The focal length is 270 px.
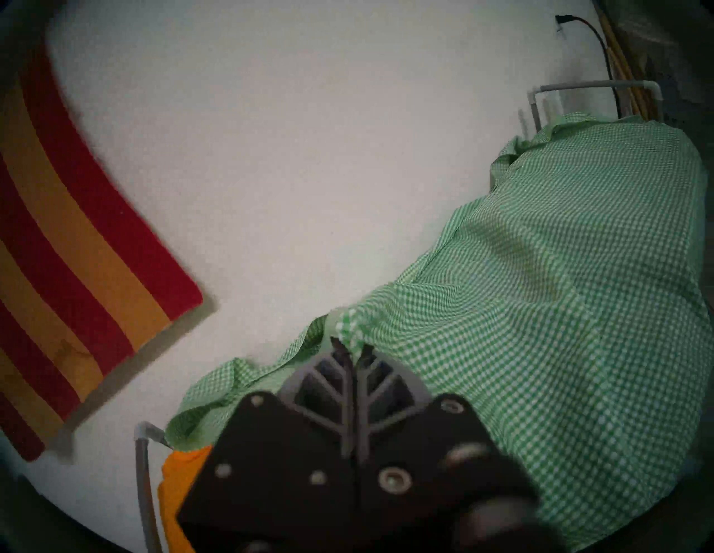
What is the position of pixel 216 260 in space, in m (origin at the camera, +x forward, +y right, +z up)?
(0.305, -0.160, 0.017)

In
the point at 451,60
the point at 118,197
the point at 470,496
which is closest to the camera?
the point at 470,496

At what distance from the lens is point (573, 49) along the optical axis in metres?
0.644

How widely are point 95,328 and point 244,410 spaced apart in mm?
296

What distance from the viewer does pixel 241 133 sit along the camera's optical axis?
0.286 metres

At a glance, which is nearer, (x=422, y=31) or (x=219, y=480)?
(x=219, y=480)

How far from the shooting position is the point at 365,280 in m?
0.418

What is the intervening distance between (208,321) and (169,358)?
64mm

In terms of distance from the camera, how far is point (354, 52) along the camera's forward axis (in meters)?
0.327

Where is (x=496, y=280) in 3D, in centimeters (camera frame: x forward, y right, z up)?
(29.3, 15.7, -0.7)

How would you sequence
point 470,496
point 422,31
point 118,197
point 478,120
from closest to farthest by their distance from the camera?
point 470,496 → point 118,197 → point 422,31 → point 478,120

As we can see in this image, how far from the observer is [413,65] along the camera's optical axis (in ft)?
1.231

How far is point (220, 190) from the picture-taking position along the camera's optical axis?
0.291 m

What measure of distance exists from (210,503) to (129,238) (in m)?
0.296

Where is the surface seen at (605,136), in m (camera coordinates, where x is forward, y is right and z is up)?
(0.348, 0.401, 0.222)

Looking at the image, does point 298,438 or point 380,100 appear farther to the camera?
point 380,100

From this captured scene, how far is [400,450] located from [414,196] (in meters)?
0.415

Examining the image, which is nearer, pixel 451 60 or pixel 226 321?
pixel 226 321

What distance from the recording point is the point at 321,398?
3.71 inches

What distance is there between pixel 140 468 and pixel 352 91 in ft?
1.601

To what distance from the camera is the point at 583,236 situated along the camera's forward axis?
0.799 feet

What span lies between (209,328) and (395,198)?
31.6cm

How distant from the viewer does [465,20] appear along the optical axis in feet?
1.327
